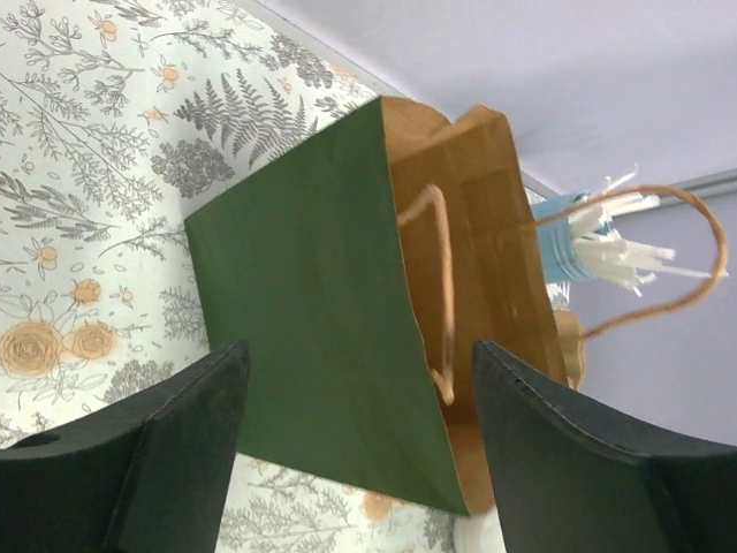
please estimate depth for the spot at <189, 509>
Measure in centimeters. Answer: Looks like 9.9 cm.
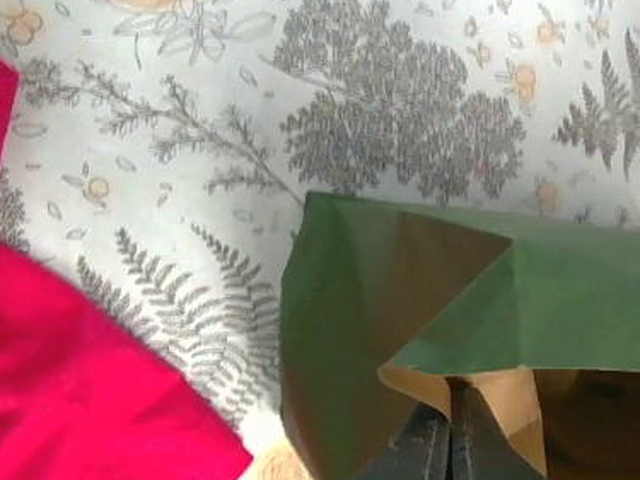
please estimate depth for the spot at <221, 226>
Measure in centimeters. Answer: Looks like 33.7 cm.
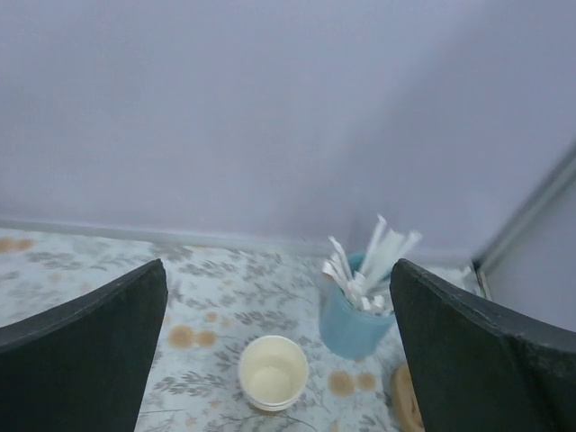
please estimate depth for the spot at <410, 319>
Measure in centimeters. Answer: Looks like 12.7 cm.
